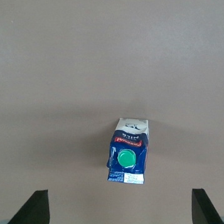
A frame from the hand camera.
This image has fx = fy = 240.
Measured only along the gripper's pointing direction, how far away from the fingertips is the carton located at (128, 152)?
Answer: Close to 276 mm.
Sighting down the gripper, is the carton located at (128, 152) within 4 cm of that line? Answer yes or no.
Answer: No
